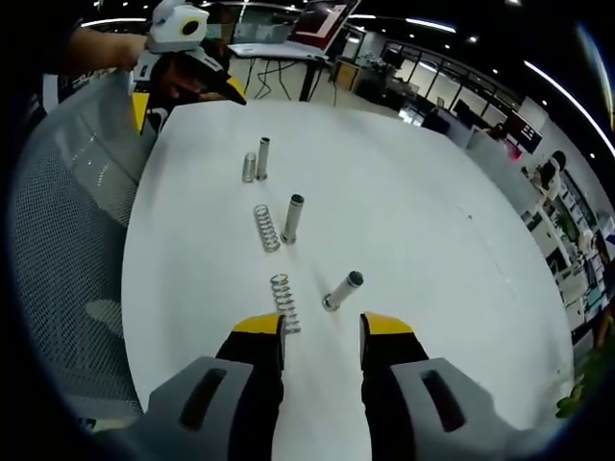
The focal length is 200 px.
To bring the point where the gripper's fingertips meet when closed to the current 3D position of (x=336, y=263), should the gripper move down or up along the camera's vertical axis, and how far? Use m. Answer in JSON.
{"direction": "up", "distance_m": 0.026}

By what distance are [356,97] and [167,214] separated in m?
4.72

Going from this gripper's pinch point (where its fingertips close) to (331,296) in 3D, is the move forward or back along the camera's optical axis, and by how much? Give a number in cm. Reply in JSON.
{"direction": "forward", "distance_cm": 3.8}

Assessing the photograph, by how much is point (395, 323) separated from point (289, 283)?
0.358ft

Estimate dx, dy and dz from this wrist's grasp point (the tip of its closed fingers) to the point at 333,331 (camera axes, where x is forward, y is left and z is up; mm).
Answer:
(33, -12, -27)

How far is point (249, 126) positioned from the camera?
350 mm

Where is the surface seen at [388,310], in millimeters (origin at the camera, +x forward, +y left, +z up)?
(183, -74, -82)

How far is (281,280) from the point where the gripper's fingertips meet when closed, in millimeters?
64

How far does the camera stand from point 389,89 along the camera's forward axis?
3.70m

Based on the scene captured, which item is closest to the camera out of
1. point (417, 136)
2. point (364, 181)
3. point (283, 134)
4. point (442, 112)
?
point (364, 181)

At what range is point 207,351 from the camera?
12.0 centimetres

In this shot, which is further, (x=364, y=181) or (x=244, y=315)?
(x=364, y=181)

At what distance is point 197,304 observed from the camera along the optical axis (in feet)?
0.46

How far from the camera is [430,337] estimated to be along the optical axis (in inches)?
6.70

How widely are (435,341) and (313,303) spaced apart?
144 mm

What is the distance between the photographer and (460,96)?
10.275 ft

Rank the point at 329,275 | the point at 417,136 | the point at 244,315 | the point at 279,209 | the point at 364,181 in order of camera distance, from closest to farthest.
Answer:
the point at 244,315
the point at 329,275
the point at 279,209
the point at 364,181
the point at 417,136

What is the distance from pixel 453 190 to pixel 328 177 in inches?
13.77

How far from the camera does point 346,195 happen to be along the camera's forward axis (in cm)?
27.9

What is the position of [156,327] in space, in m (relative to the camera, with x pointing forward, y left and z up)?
(0.115, 0.132, -0.082)

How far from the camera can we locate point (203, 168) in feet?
0.80

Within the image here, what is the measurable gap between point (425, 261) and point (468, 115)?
4925 millimetres

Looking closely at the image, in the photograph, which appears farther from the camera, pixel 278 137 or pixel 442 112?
pixel 442 112

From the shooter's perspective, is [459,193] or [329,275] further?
[459,193]

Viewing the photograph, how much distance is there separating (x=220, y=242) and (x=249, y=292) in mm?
59

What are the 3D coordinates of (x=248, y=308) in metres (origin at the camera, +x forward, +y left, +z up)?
(0.153, 0.055, -0.067)

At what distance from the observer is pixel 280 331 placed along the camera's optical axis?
8.6 centimetres
